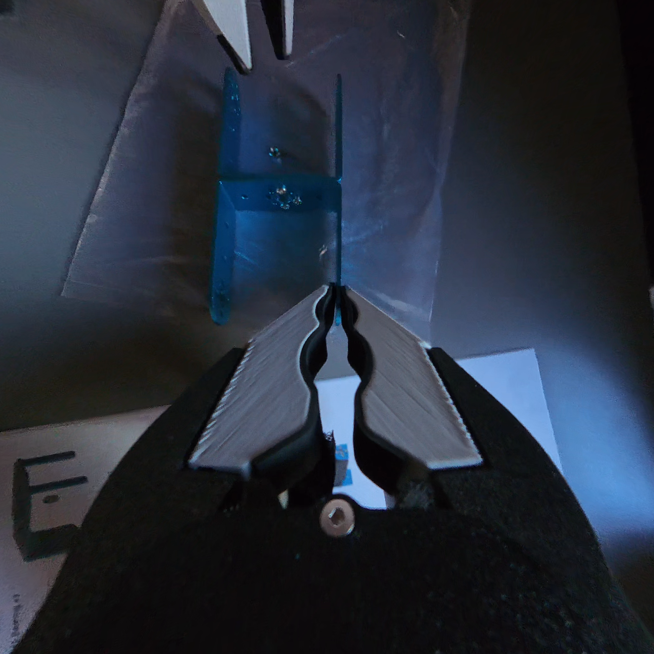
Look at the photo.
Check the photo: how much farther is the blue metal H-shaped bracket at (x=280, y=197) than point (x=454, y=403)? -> Around 2.9 in.
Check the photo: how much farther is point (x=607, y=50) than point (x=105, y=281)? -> Around 1.6 in.
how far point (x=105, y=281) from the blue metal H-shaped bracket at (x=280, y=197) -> Around 3.7 in.
